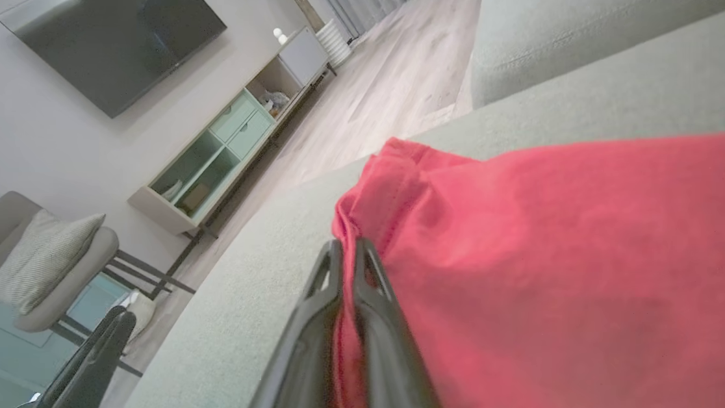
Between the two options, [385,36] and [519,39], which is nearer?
[519,39]

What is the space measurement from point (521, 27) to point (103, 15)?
2.51 m

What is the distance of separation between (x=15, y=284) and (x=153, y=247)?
88.4 centimetres

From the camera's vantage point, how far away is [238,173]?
206.9 cm

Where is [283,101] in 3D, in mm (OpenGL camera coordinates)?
(-666, 866, -2712)

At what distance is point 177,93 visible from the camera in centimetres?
223.0

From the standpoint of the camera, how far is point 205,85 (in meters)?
2.40

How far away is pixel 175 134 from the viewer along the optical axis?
85.20 inches

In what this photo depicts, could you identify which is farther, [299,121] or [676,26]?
[299,121]

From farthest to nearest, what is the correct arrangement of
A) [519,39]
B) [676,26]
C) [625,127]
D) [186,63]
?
[186,63] > [519,39] > [676,26] > [625,127]

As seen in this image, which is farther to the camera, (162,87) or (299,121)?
(299,121)

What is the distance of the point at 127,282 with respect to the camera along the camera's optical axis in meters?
1.76

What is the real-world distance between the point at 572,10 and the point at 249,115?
2.16m

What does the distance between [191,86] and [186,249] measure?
3.923 ft

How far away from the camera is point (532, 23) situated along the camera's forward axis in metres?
0.44

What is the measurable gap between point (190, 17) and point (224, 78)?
0.46 m

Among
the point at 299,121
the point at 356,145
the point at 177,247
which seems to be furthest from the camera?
the point at 299,121

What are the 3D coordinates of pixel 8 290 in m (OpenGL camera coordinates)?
(-1.304, -0.315, -1.035)

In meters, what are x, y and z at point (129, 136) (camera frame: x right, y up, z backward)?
(-1.481, 0.435, -1.957)

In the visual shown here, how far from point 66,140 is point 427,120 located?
1991 mm

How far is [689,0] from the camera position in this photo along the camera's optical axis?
13.14 inches

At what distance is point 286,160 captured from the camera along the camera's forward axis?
2157 mm

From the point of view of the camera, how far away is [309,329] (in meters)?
0.07
